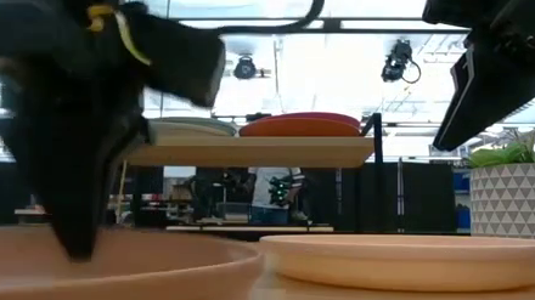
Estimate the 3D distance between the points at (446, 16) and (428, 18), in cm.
1.9
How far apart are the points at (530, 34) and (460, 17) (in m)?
0.107
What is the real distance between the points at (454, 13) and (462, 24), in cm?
2.6
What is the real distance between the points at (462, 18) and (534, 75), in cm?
9.1
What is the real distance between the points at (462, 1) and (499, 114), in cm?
9.0
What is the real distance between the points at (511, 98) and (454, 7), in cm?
8.5
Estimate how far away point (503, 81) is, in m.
0.286
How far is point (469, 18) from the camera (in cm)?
32.0
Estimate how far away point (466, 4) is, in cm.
29.7
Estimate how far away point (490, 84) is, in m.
0.289
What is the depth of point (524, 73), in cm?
26.3
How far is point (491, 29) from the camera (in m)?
0.305
